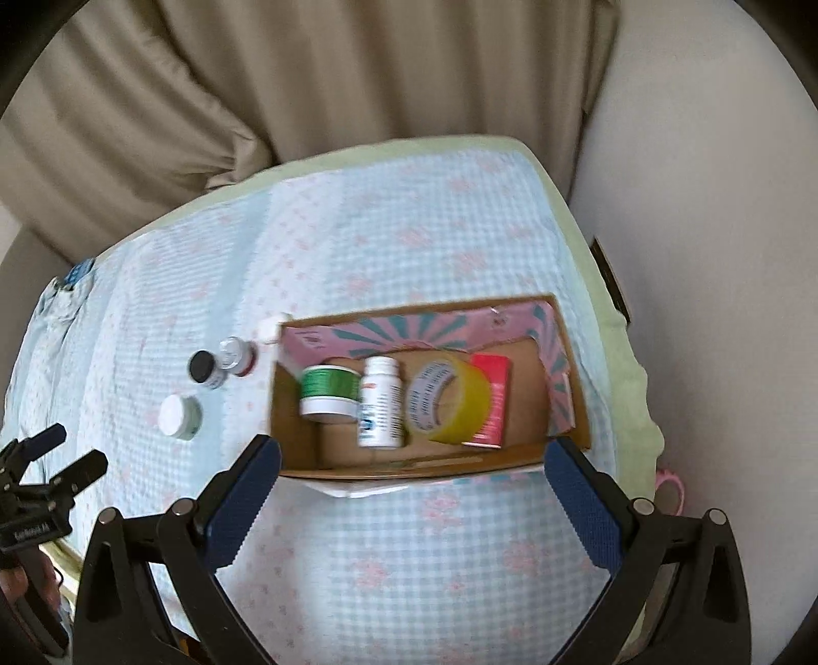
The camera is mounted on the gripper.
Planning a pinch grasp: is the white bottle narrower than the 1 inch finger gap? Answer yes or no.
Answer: No.
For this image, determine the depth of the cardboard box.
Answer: 11.1 inches.
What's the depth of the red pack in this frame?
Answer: 13.0 inches.
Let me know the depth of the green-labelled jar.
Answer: 13.6 inches.
